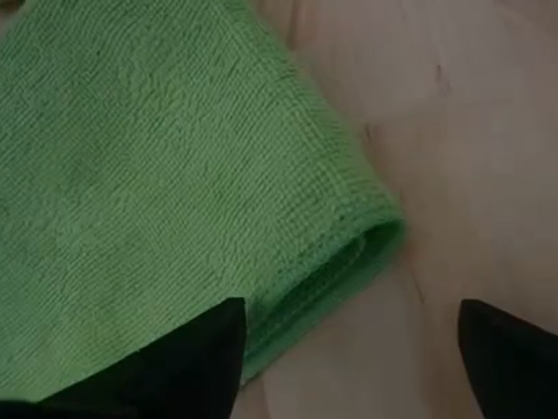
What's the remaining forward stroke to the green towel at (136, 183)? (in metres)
0.052
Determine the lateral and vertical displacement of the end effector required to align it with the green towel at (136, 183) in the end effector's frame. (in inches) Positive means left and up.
[+2.9, +1.0]
